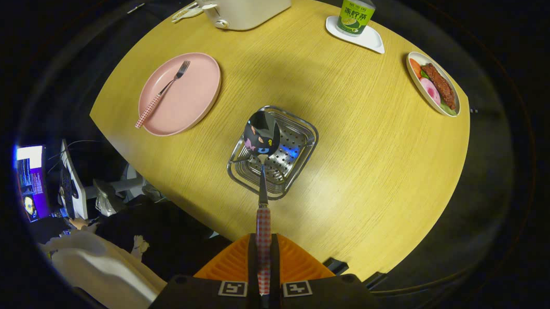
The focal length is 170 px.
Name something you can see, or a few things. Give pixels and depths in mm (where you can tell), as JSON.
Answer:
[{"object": "metal wire cutlery holder", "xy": [288, 158]}, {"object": "round wooden table", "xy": [344, 132], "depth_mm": 268}, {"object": "small white tray", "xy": [370, 38]}, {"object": "spoon", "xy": [262, 184]}, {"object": "pink plate", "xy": [189, 97], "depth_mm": 292}, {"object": "white toaster", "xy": [246, 4]}]

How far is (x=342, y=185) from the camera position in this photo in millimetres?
268

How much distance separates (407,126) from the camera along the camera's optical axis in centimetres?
25.9

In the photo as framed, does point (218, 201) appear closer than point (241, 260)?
No

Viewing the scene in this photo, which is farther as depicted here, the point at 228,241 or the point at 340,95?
the point at 228,241

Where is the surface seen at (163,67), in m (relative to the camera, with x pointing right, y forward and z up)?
(-0.239, 0.267, 0.233)

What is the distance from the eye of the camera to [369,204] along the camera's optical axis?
0.857ft

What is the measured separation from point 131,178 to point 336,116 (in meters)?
1.704

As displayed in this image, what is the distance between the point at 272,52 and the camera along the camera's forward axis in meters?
0.283

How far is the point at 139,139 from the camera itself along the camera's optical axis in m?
0.313

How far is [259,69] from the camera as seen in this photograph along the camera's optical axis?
0.285 metres

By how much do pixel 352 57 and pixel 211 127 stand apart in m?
0.329

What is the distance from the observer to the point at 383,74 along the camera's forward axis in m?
0.266

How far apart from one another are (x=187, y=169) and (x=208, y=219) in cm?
12.1

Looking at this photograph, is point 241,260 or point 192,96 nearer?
point 241,260

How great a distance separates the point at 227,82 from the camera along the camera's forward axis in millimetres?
291

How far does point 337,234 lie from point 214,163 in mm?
274

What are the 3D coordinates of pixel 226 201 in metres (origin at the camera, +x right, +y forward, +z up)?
(-0.089, 0.293, -0.099)
